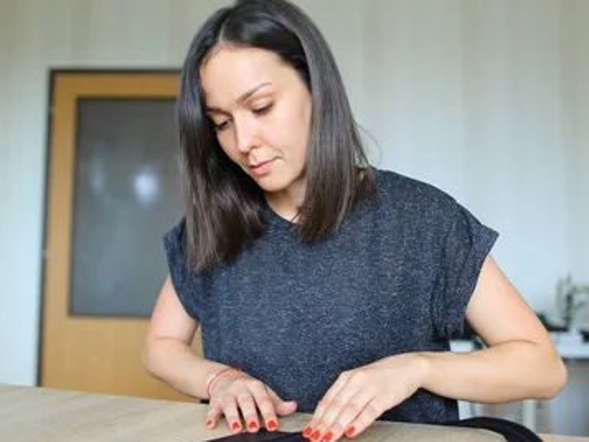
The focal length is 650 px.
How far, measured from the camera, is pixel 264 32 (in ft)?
3.47

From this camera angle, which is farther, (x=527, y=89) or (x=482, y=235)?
(x=527, y=89)

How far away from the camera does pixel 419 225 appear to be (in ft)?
3.66

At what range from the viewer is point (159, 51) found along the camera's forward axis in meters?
3.65

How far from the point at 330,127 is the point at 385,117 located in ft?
8.63

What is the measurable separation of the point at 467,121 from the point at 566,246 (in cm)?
85

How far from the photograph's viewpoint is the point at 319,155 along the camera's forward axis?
109 centimetres

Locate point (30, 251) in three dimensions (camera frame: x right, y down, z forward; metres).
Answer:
(-1.47, 0.17, 3.55)

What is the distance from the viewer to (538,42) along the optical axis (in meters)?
3.68

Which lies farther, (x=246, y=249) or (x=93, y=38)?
(x=93, y=38)

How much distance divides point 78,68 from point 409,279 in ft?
10.1

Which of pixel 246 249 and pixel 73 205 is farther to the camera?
pixel 73 205

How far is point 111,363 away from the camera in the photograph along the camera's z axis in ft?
11.5

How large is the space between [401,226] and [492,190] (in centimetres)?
266

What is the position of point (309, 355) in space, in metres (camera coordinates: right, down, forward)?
(0.02, 0.22, 1.10)

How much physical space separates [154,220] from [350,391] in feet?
9.56

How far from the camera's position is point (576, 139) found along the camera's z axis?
365 centimetres

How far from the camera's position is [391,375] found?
834mm

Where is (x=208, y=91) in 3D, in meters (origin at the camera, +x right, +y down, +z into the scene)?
(-0.14, -0.22, 1.08)

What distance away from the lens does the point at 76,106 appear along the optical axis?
363 cm

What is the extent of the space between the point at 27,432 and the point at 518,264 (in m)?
3.20
